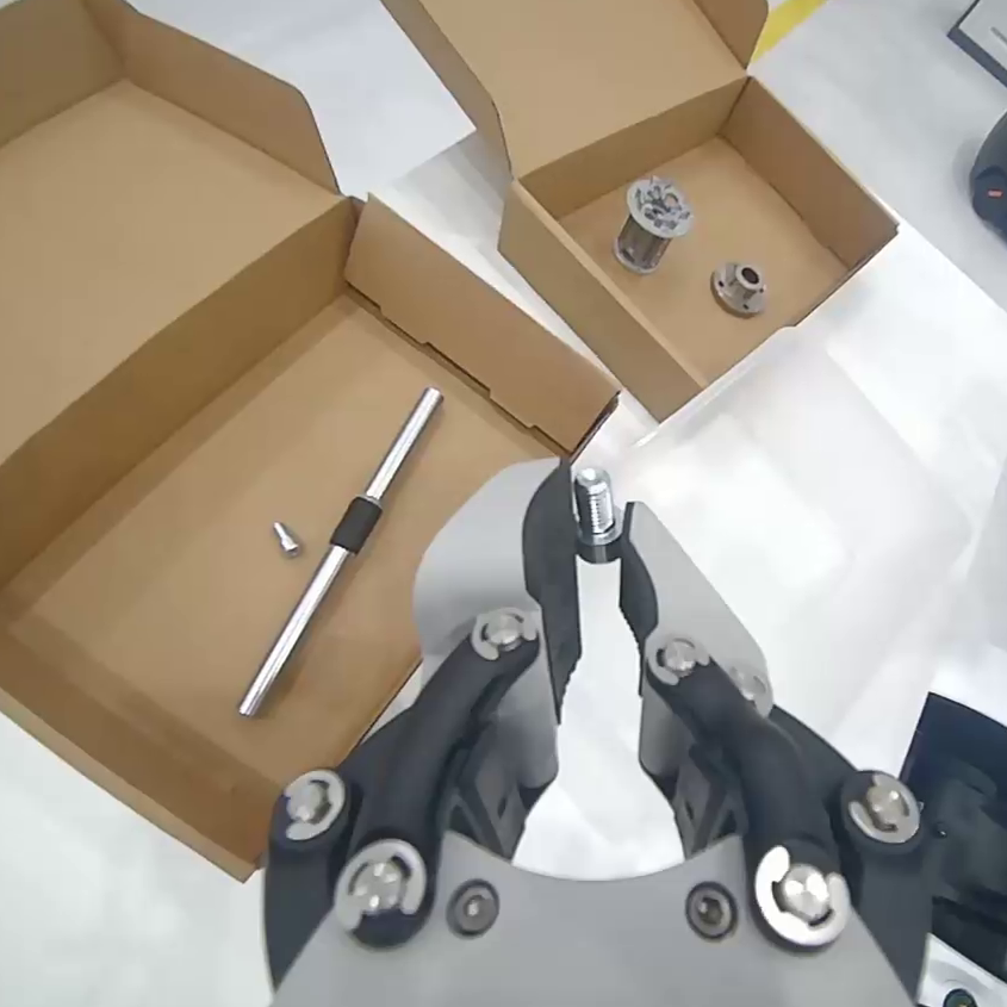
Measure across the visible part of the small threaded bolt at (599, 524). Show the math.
Actual span ≈ 2.2 cm
Edge pixels: (594, 469), (603, 564)
Span in pixels = √((603 - 594)² + (564 - 469)²) = 95 px
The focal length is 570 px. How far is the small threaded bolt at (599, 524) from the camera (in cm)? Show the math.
Distance = focal length · actual span / span in pixels = 570 · 2.2 / 95 = 13.2 cm
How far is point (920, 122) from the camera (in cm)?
203.1
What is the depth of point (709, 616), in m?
0.10
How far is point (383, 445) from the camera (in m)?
0.39
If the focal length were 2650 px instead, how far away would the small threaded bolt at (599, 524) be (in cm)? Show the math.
Distance = focal length · actual span / span in pixels = 2650 · 2.2 / 95 = 61.4 cm
